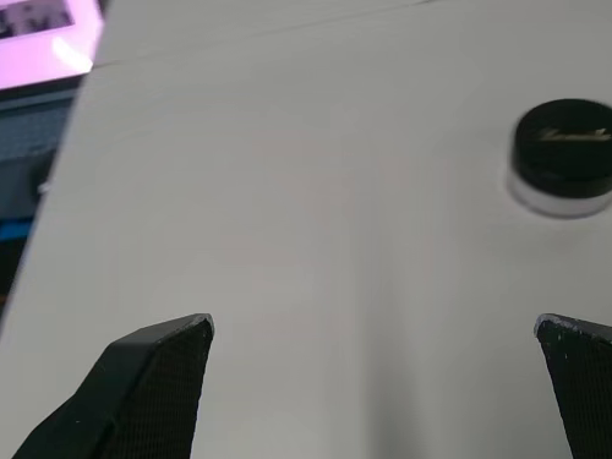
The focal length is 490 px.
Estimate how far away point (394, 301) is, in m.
0.21
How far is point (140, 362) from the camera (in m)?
0.07
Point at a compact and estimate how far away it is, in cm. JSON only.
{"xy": [573, 146], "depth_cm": 20.7}
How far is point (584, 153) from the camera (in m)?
0.20
